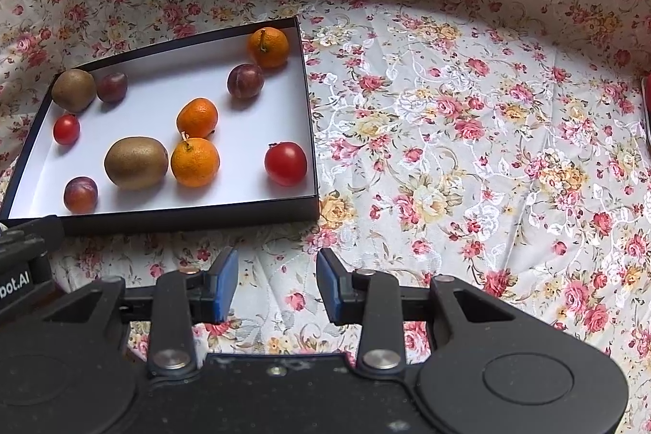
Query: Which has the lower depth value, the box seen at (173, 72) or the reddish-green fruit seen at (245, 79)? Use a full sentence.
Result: Looking at the box seen at (173, 72) and the reddish-green fruit seen at (245, 79), what sits nearer the lens is the reddish-green fruit.
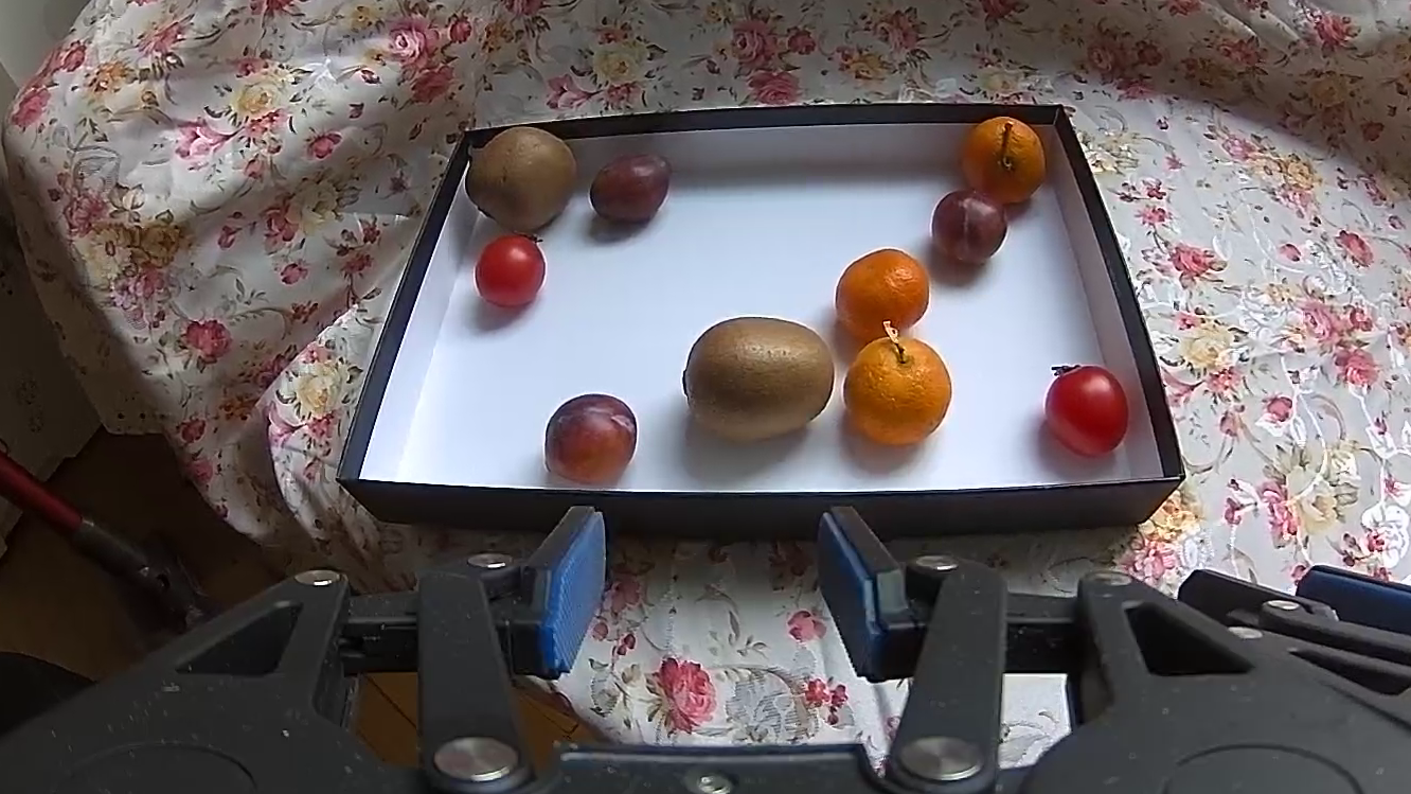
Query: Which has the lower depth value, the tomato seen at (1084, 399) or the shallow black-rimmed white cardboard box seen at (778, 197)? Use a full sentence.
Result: Looking at the tomato seen at (1084, 399) and the shallow black-rimmed white cardboard box seen at (778, 197), what sits nearer the lens is the tomato.
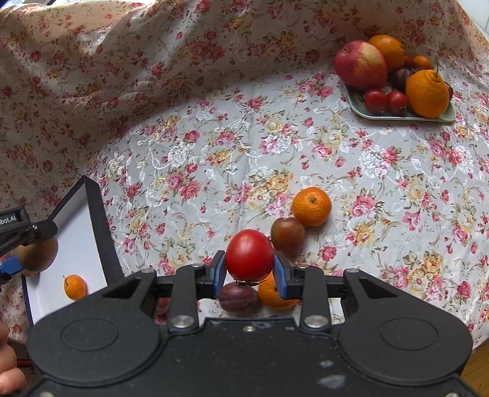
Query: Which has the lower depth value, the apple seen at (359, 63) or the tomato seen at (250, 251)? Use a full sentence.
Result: Looking at the apple seen at (359, 63) and the tomato seen at (250, 251), what sits nearer the lens is the tomato.
